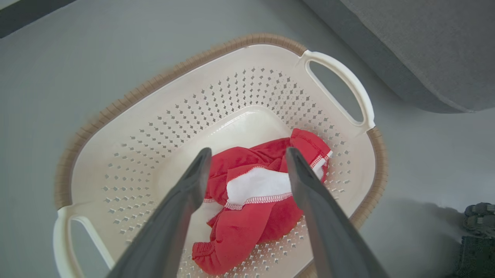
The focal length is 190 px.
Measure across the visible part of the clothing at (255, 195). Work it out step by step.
Physical size ≈ 15.6 cm
Endpoints: (226, 150), (282, 236)
Size in the image = √((282 − 226)² + (236 − 150)²) = 103 px
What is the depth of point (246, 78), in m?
0.269
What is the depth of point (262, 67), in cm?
25.2
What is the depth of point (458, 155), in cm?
40.7
